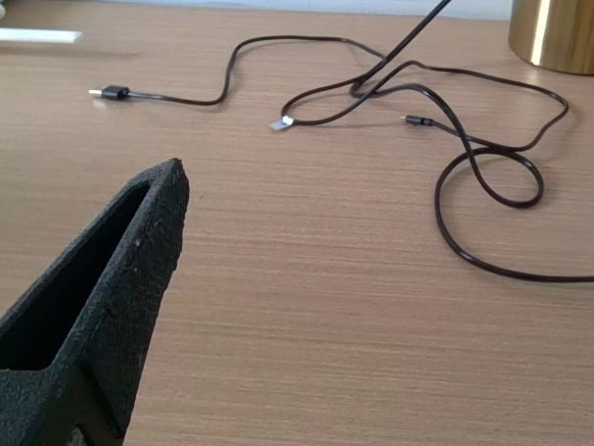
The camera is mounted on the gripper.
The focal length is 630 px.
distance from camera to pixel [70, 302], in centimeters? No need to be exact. I'd say 9 cm.
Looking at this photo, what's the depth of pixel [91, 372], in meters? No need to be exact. 0.08 m or so.
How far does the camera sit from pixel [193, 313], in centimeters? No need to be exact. Estimated at 34 cm.
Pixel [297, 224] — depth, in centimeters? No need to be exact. Roughly 39 cm from the viewpoint.
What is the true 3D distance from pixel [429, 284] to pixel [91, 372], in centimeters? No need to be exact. Roughly 28 cm.
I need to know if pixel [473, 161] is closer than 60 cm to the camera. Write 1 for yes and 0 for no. 1
